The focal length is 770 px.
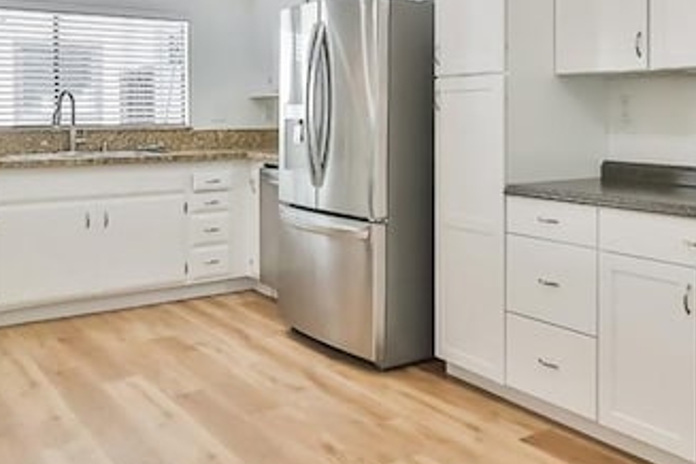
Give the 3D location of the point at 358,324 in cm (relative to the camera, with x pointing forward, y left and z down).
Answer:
(363, -5, 43)

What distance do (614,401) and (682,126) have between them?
1182mm

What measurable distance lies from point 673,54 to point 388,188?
4.39 ft

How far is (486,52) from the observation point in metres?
3.11

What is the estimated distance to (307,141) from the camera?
383 centimetres

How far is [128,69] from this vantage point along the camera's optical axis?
210 inches

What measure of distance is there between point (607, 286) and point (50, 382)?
7.92 ft

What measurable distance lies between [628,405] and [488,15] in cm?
159

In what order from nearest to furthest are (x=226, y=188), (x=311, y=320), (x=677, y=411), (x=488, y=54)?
(x=677, y=411) < (x=488, y=54) < (x=311, y=320) < (x=226, y=188)

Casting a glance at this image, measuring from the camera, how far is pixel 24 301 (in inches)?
172

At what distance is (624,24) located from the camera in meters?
2.92

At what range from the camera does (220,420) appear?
10.0 feet

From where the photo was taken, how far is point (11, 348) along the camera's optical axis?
402cm

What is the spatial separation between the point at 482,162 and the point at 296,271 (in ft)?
4.20

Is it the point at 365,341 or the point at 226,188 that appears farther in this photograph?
the point at 226,188

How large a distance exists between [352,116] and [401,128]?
0.78 ft

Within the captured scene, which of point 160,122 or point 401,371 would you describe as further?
point 160,122

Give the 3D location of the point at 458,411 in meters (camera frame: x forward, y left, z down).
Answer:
(3.11, -0.44, 0.71)

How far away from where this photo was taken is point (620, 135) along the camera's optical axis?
3.36 meters

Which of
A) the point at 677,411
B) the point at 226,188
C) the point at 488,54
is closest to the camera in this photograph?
the point at 677,411

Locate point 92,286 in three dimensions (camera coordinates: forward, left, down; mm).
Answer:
(4572, 1496, 310)

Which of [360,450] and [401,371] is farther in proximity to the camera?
[401,371]

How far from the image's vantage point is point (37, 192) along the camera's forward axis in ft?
14.3
